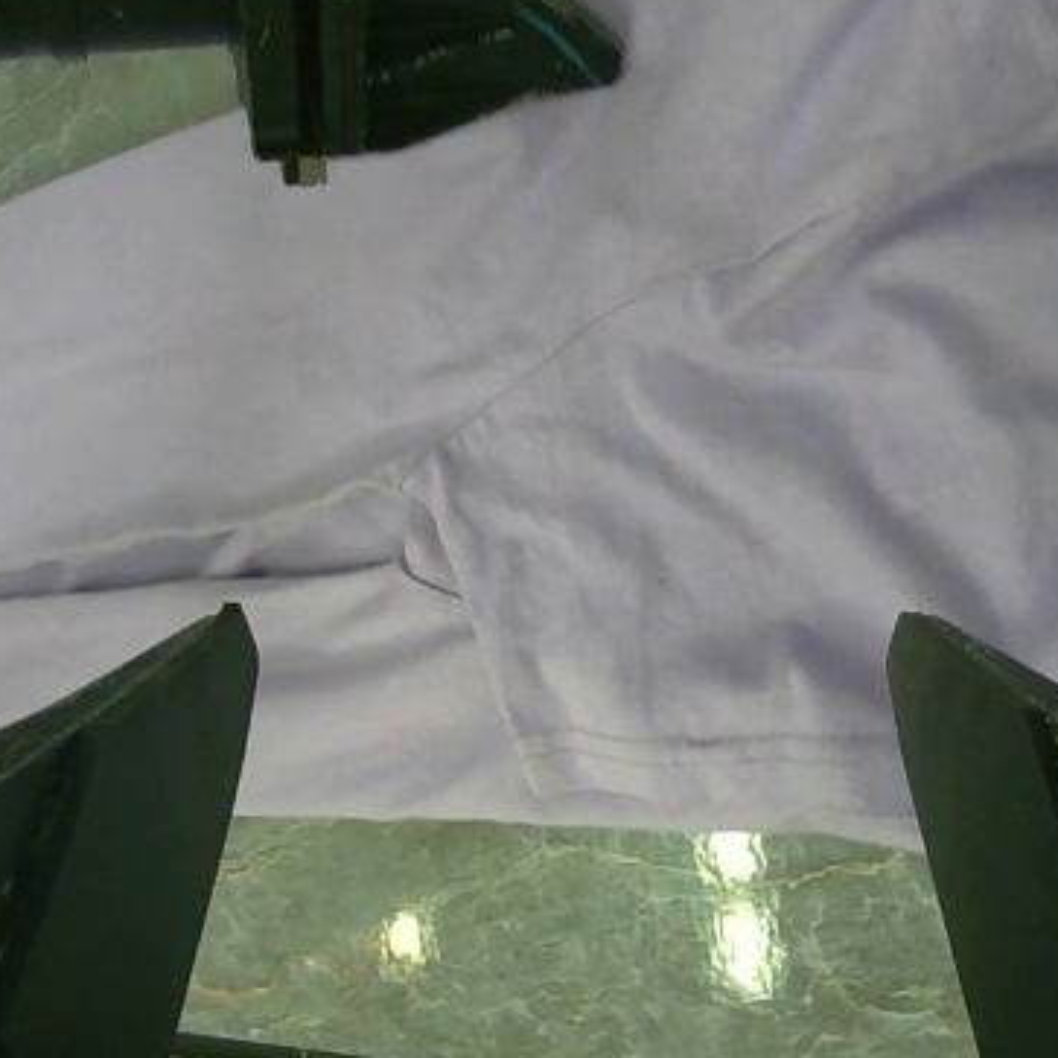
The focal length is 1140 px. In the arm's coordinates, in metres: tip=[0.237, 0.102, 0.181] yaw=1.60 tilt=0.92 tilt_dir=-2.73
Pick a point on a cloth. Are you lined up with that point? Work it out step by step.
Cloth: at (572, 429)
Going straight down, the gripper lands at: (856, 531)
Error right in the image ≈ -0.082 m
Error up in the image ≈ 0.028 m
Image right, in the arm's axes = (cos(yaw), sin(yaw)) = (cos(1.60), sin(1.60)) = (-0.029, 1.000)
Image up, in the arm's axes = (-sin(yaw), cos(yaw)) = (-1.000, -0.029)
Move = error right * image right + error up * image up = -0.082 * (-0.029, 1.000) + 0.028 * (-1.000, -0.029) = (-0.026, -0.083) m
Target = tip + move = (0.237, 0.102) + (-0.026, -0.083) = (0.211, 0.019) m
Distance to move = sqrt((-0.026)^2 + (-0.083)^2) = 0.087 m
Lined up (within 0.02 m)? 0.087 >= 0.02, so no
